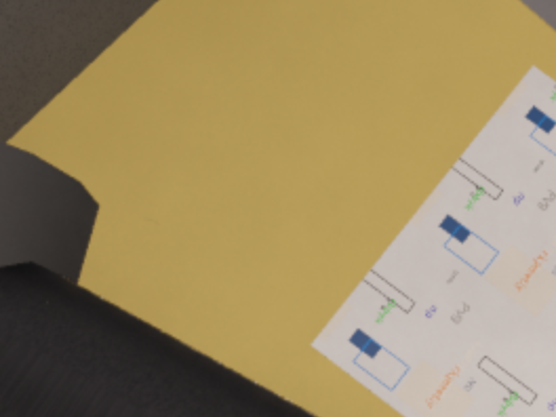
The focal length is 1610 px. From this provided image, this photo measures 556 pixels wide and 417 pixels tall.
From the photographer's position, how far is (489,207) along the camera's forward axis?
2.951 ft

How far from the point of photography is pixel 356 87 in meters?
0.919

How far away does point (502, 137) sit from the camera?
2.993ft

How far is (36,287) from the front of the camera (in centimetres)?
42.8
